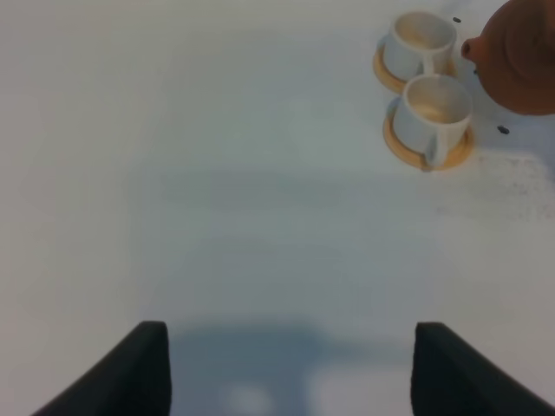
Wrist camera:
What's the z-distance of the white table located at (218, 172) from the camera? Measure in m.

about 0.401 m

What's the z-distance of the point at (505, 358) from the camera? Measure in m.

about 0.334 m

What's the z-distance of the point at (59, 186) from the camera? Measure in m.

about 0.389 m

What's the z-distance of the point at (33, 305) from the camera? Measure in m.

about 0.340 m

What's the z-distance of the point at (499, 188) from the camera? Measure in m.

about 0.405 m

